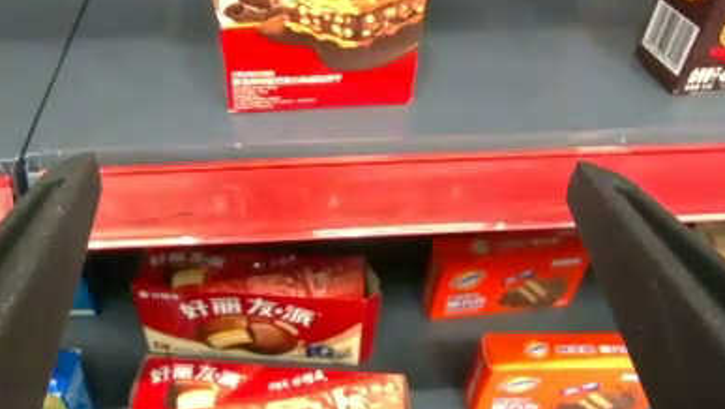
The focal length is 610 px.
- distance from camera to the spot at column 435, row 132 (centimeters): 31.3
- distance from camera to the spot at column 313, row 329 (centimeters): 61.9
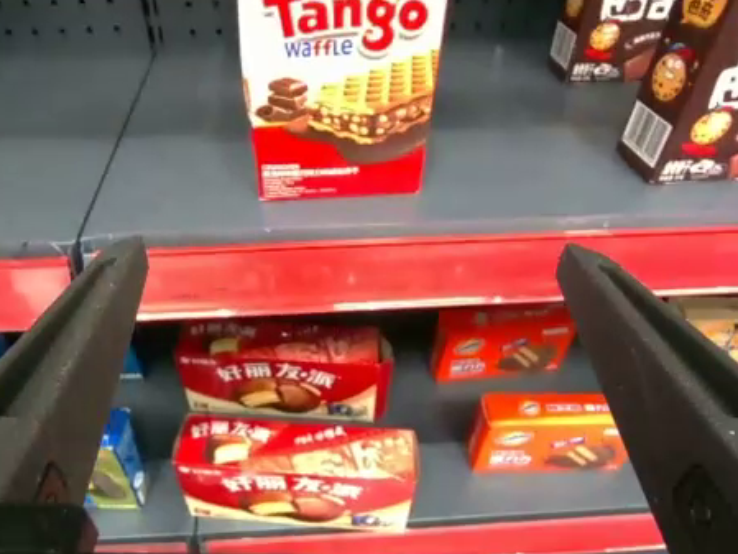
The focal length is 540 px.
- distance from camera to the red-and-white wafer box located at column 337, row 84 (centimeters): 26.9
- distance from camera to the spot at column 423, row 135 (centimeters): 29.9
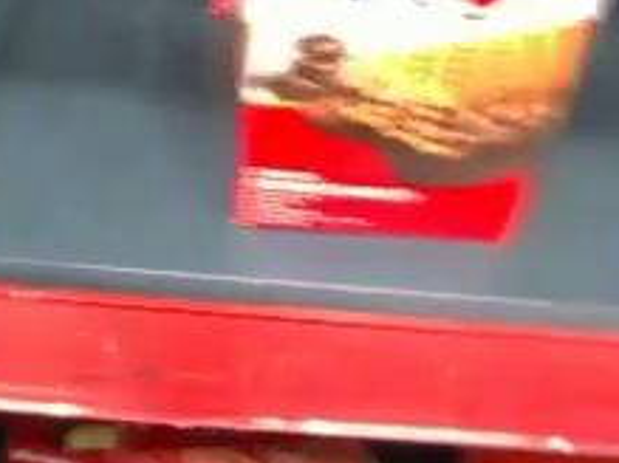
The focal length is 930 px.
- distance from camera to the red-and-white wafer box located at column 433, row 12 (centimeters): 26.9
- distance from camera to the spot at column 617, row 303 (centimeters): 31.7
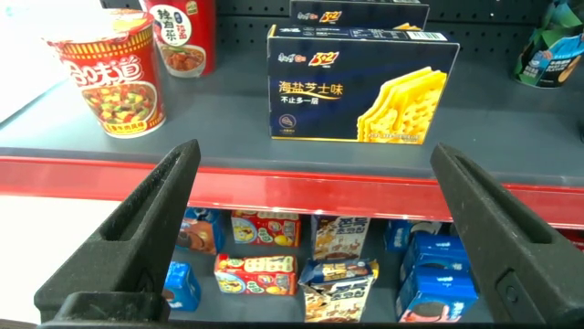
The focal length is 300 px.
- distance from camera to the noodle cup located at column 113, row 78 (centimeters): 26.1
- distance from camera to the blue cracker box located at column 358, row 84 (centimeters): 26.2
